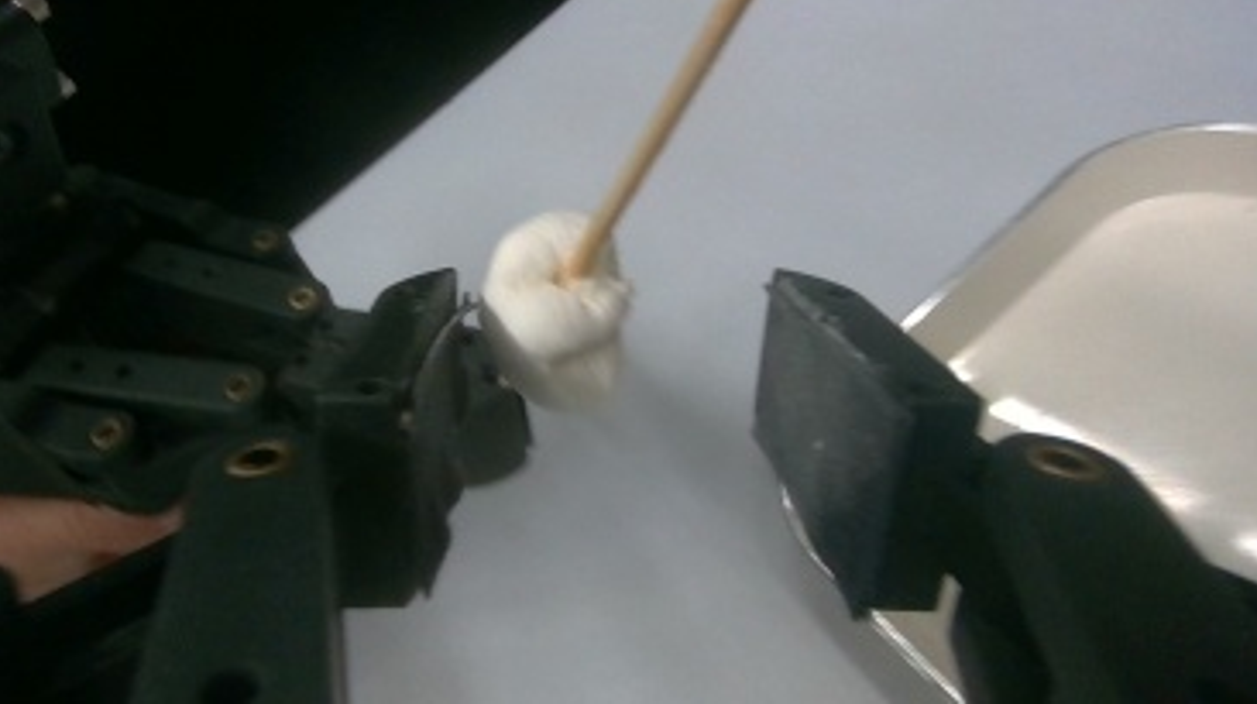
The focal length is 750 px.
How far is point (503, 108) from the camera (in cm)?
41.9
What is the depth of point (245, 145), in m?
0.777
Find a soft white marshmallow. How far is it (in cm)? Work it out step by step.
Location: (547, 317)
Endpoints: (556, 214), (556, 406)
Apparent size = 406 - 214 = 192 px
True size ≈ 2.8 cm
Distance = focal length · true size / apparent size = 750 · 2.8 / 192 = 10.9 cm
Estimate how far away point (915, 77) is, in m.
0.272
